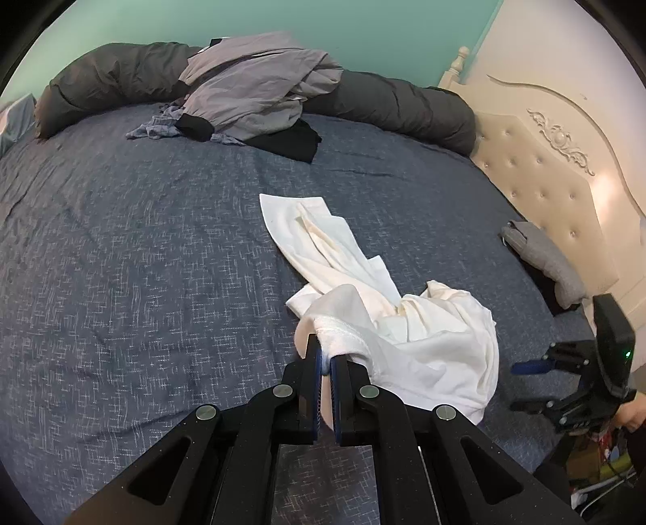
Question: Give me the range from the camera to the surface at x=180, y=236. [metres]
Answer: 0.281 metres.

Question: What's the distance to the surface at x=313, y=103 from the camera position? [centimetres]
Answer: 65.0 centimetres.

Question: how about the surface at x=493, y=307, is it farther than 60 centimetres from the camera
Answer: No.

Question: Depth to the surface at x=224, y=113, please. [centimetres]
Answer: 41.9 centimetres.

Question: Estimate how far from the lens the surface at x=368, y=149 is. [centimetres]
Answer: 63.6 centimetres.

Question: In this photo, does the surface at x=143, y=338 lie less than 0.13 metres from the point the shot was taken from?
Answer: No.

